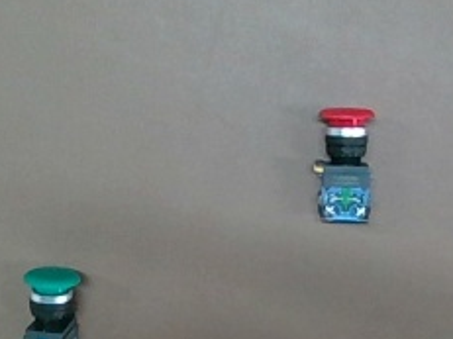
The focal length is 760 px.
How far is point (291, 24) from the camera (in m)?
0.534
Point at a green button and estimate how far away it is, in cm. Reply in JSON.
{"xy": [48, 281], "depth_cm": 52.8}
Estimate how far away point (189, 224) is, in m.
0.556
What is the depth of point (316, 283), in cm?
56.1
